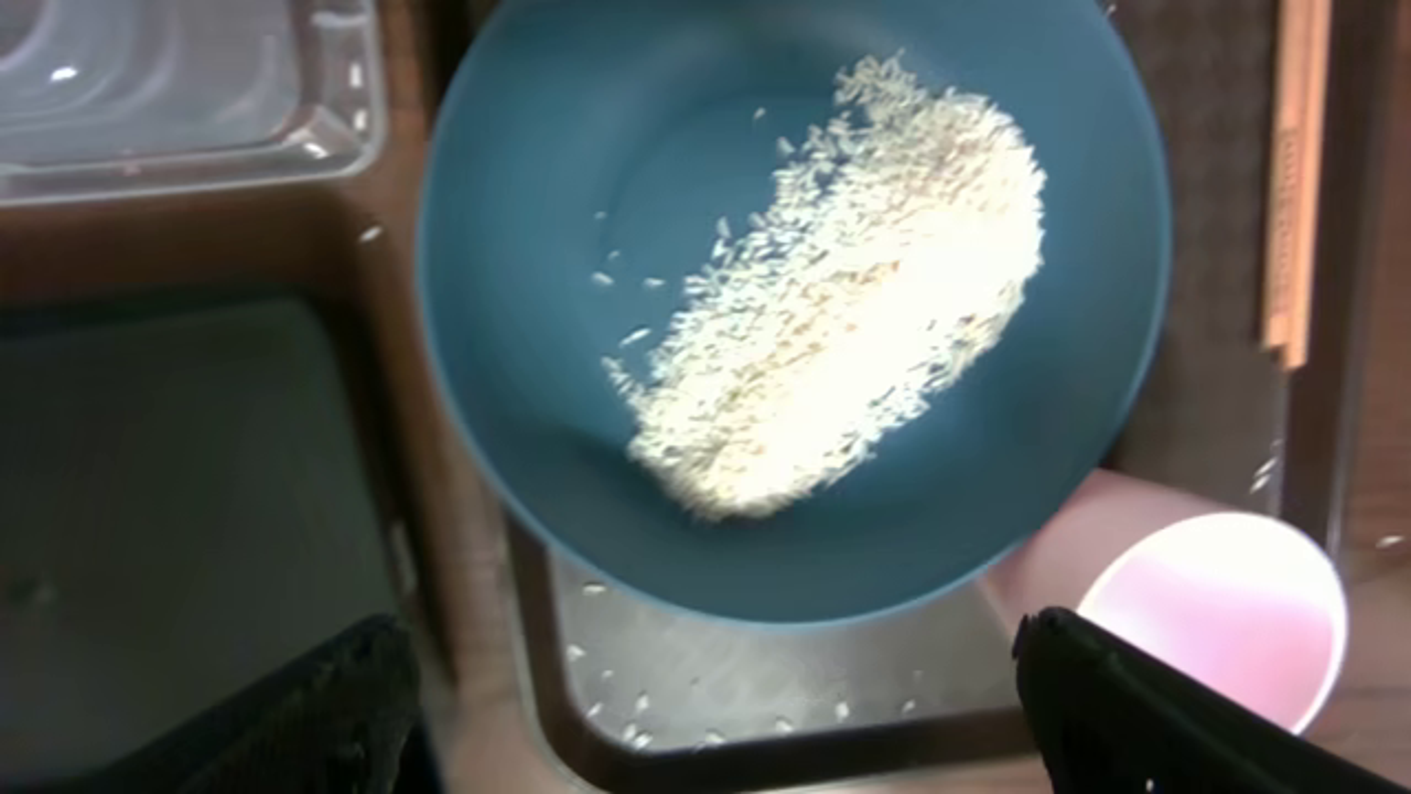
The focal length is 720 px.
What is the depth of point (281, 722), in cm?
7.2
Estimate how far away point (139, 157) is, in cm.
21.2
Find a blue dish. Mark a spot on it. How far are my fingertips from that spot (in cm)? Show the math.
Where the fingertips would meet: pixel (703, 652), depth ~ 9.5 cm
Blue dish: pixel (609, 89), depth ~ 20.2 cm
Forward = object depth - fingertip depth = 20.2 - 9.5 = 10.7 cm
Right of the fingertips ~ -2.8 cm
Down from the fingertips ~ -12.1 cm
Total distance = sqrt(forward**2 + right**2 + down**2) = sqrt(10.7**2 + (-2.8)**2 + (-12.1)**2) = 16.4 cm
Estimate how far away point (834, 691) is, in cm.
27.0
